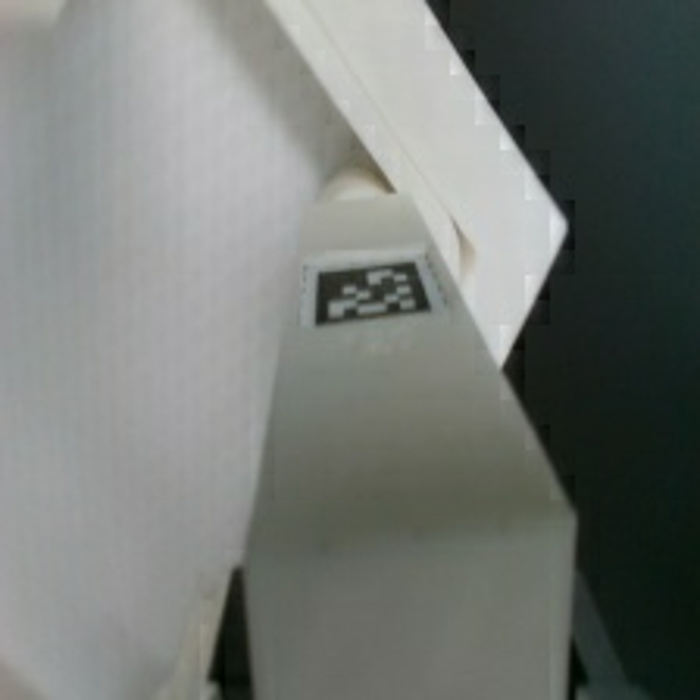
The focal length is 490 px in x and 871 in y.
[request] Tell me how far into the scene the point at (257, 107) sits, measured from the camera. (in millimetres)
[reply] 164 millimeters
[request] How far back from the lens is the point at (470, 264)? (in millimetres)
[reply] 153 millimeters
[request] Please identify which of the point at (170, 654) and the point at (507, 298) is nearest the camera.
[reply] the point at (507, 298)
[request] Is the point at (170, 210) located more distant from the camera compared to the point at (573, 435)? Write 1 for yes and 0 for no.
[reply] 0
[request] camera to the point at (654, 479) distance pls
(in millimetres)
[reply] 202 millimeters
[request] Estimate, in the real 3D scene, the distance from the point at (170, 210) to the point at (257, 107). (in millimetres)
[reply] 36 millimeters
[request] Give the 3D distance separating the point at (507, 298) and the point at (573, 435). (in millimetres)
[reply] 63 millimeters
